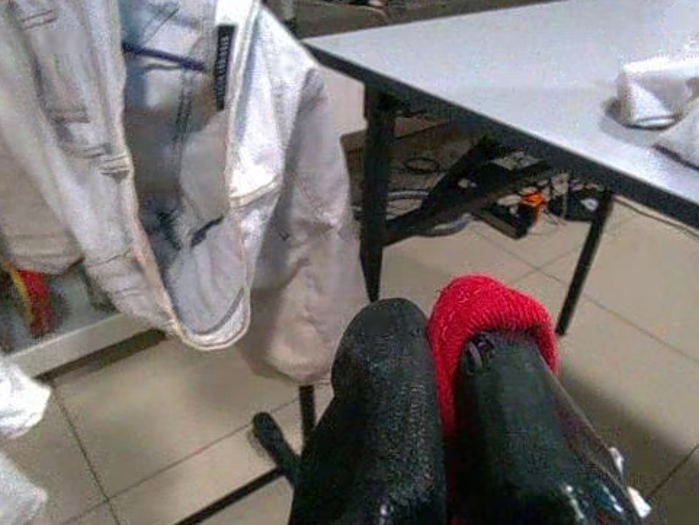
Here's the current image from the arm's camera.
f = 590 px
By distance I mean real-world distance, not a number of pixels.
straight-line distance the spot at pixel (515, 109) to the spot at pixel (93, 265):
37.6 cm
range to the spot at pixel (93, 265):
51.9 cm
distance camera to the spot at pixel (651, 198):
37.3 cm
the spot at pixel (82, 106) → the spot at pixel (45, 16) length:
6.9 cm
depth to the spot at pixel (503, 300):
8.0 cm
est. distance the spot at pixel (651, 198) to the spot at pixel (115, 32):
39.0 cm
